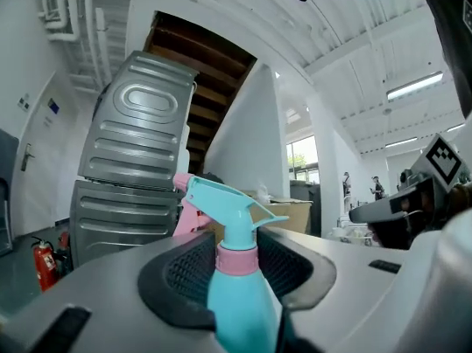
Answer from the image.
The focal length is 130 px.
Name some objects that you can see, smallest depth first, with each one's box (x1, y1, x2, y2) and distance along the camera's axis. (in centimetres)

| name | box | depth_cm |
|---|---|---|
| gray metal washing machine | [70, 52, 197, 267] | 48.8 |
| cardboard box | [204, 198, 312, 244] | 67.4 |

